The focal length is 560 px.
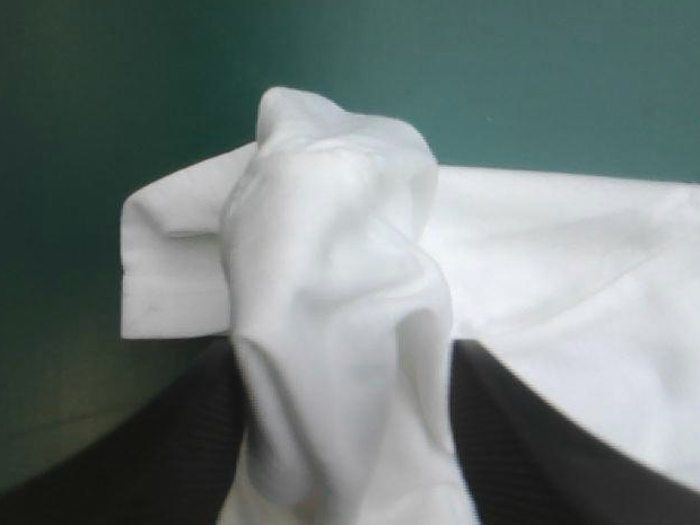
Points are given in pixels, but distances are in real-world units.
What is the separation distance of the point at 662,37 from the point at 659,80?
0.015 meters

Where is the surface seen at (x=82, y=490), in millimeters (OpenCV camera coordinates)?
(-31, 27, 67)

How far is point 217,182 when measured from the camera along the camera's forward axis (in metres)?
0.176

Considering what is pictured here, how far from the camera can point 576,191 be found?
0.188 meters

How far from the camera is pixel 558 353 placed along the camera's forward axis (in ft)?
0.612

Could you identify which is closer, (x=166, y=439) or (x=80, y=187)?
(x=166, y=439)

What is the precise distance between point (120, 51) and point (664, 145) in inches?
7.40

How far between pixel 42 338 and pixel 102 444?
124 millimetres

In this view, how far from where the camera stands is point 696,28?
7.53 inches

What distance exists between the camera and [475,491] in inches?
4.09

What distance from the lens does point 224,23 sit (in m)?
0.191

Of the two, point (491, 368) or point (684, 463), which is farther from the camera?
point (684, 463)

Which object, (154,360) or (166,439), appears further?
(154,360)

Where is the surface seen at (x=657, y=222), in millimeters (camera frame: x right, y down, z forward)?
(102, -13, 188)

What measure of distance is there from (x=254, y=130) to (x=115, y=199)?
0.052m

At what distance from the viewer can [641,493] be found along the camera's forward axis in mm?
67

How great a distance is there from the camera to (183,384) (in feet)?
0.316

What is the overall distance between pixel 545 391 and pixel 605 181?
7.3 cm

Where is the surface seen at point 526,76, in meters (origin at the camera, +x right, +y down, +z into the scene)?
(0.061, -0.064, 0.190)

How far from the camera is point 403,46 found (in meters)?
0.190

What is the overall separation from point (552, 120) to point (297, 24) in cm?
9.4
